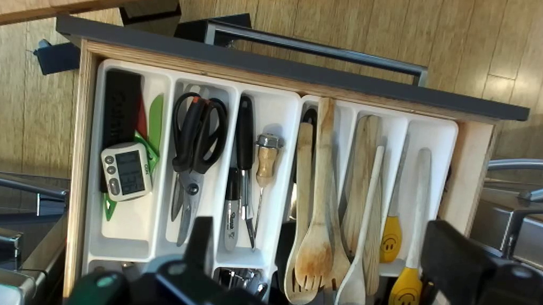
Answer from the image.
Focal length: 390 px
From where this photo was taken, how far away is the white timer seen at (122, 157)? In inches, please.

21.7

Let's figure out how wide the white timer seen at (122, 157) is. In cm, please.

6.2

